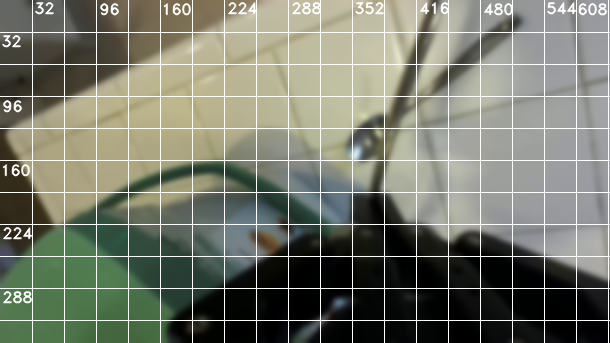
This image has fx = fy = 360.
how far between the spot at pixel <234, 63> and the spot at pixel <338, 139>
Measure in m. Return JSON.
{"estimate_m": 0.128}
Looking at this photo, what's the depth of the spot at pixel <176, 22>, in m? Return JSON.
{"estimate_m": 1.545}
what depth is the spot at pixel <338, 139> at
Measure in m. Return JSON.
{"estimate_m": 0.340}
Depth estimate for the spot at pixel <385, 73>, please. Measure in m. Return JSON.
{"estimate_m": 0.302}
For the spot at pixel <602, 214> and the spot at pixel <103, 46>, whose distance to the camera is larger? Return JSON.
{"estimate": "spot at pixel <103, 46>"}
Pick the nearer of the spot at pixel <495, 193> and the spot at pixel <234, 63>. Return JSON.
{"estimate": "spot at pixel <495, 193>"}
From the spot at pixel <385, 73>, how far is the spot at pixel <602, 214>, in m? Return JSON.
{"estimate_m": 0.206}
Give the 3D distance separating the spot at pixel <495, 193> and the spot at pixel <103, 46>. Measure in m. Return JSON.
{"estimate_m": 1.927}
